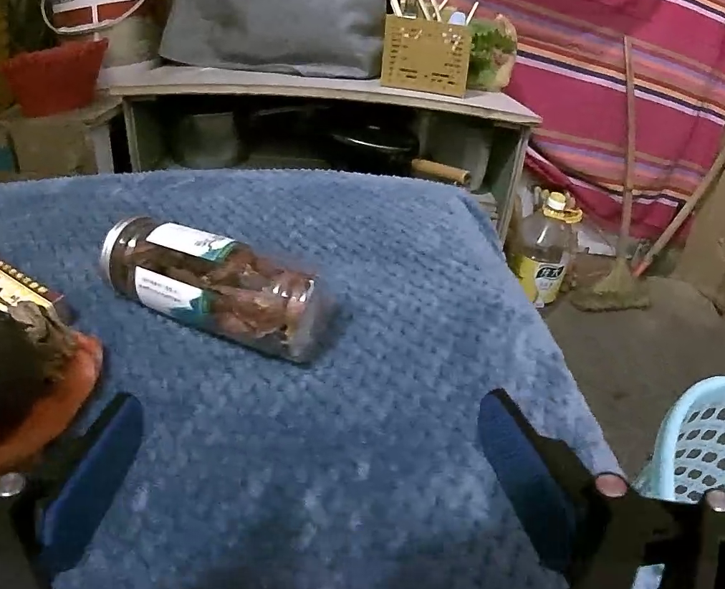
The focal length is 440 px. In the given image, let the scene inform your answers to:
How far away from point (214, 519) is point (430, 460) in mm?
103

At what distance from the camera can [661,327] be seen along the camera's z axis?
1.163 m

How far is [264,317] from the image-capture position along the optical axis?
23.0 centimetres

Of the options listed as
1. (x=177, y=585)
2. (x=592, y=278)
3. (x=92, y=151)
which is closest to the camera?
(x=177, y=585)

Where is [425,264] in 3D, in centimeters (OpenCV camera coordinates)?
(4.8, -2.3, 33.1)

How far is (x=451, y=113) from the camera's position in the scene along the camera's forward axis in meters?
0.800

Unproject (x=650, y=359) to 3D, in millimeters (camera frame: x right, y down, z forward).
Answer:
(817, 192, 1044)

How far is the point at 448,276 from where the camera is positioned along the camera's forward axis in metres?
0.322

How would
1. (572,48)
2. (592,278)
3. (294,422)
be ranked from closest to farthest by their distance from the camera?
1. (294,422)
2. (572,48)
3. (592,278)

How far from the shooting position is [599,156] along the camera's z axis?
115.3cm

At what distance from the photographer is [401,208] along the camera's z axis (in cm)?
39.7

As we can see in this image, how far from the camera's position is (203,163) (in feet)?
2.710

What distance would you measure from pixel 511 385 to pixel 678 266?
5.277 feet

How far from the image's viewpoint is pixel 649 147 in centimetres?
113.0

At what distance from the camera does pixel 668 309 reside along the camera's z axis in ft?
4.070

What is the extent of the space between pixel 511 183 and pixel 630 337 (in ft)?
2.285

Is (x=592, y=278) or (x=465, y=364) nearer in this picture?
(x=465, y=364)

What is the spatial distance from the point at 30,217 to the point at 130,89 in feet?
1.458

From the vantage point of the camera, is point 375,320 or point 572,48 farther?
point 572,48

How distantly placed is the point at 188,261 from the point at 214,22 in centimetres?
75.4

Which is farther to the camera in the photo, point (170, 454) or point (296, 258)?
point (296, 258)

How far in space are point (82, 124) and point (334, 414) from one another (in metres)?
0.640

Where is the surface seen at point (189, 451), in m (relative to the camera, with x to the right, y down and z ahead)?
(-0.081, 0.077, 0.191)
